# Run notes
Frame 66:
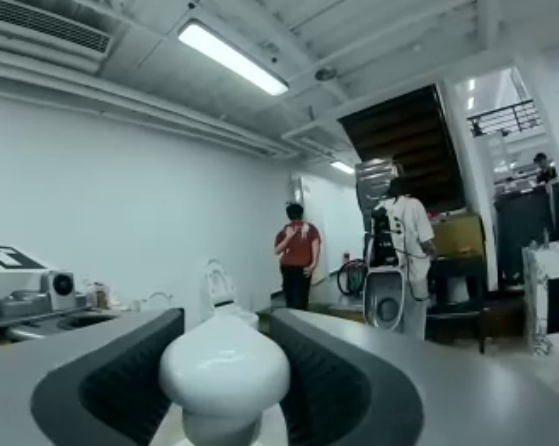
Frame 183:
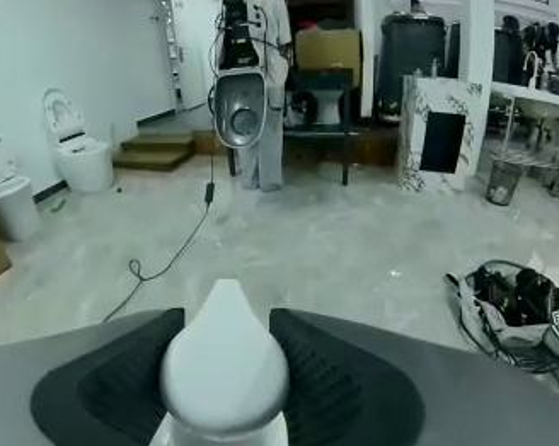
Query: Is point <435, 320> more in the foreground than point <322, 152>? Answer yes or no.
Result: yes
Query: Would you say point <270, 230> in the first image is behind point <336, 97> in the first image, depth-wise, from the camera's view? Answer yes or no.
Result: yes
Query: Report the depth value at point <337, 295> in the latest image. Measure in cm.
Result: The camera is separated from point <337, 295> in the latest image by 111 centimeters.
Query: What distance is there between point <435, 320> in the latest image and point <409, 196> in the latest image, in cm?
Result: The Euclidean distance from point <435, 320> in the latest image to point <409, 196> in the latest image measures 109 centimeters.
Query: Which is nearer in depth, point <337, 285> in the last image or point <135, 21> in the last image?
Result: Looking at point <337, 285> in the last image and point <135, 21> in the last image, the camera sits closer to point <337, 285> in the last image.
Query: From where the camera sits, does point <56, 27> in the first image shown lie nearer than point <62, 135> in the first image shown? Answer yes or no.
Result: yes
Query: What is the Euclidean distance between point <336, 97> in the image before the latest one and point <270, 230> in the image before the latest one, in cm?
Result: The estimated distance from point <270, 230> in the image before the latest one to point <336, 97> in the image before the latest one is 219 centimeters.
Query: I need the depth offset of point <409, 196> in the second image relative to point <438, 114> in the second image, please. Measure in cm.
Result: Along the optical axis, point <409, 196> in the second image is offset behind point <438, 114> in the second image by 30 centimeters.
